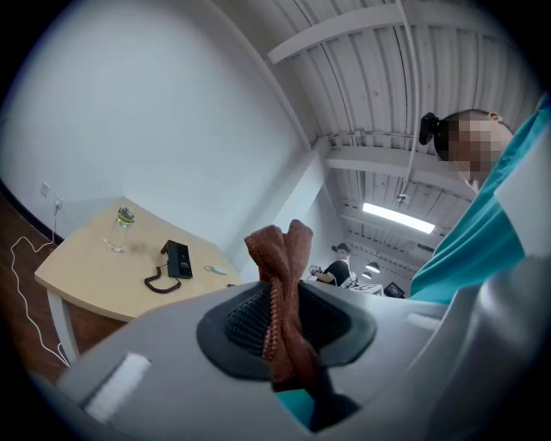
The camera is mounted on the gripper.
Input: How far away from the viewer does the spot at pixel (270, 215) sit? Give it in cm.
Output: 148.3 cm
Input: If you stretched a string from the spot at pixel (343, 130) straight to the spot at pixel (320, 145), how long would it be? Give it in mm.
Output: 383 mm
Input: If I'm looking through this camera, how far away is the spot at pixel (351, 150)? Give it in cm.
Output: 151.6 cm
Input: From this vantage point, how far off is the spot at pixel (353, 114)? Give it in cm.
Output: 113.5 cm
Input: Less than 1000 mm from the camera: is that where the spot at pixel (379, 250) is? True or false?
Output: false
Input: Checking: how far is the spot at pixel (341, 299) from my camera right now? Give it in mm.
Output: 66 mm
